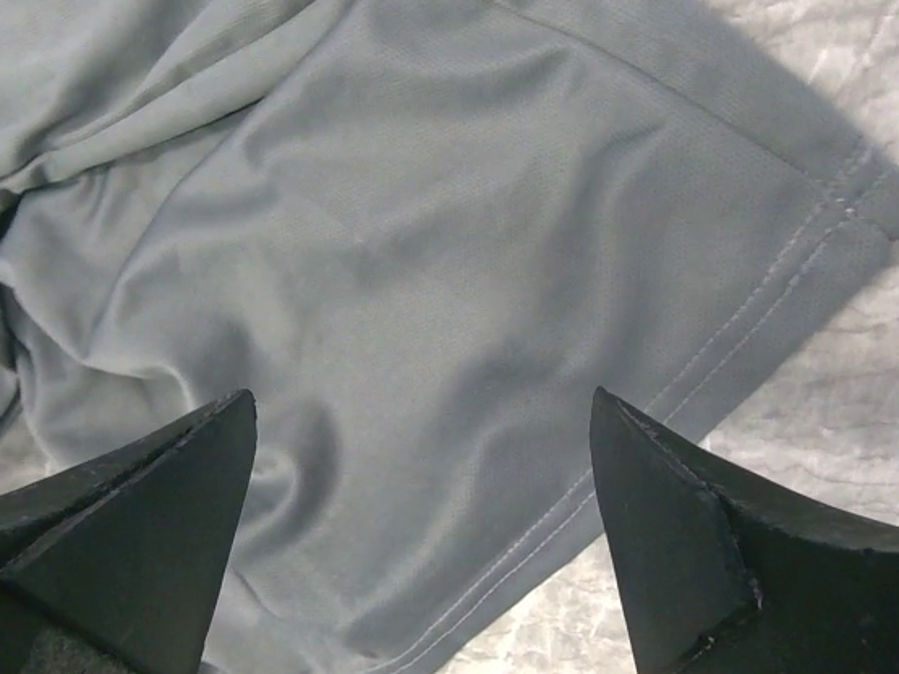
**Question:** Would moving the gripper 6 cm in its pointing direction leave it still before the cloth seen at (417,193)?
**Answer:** Yes.

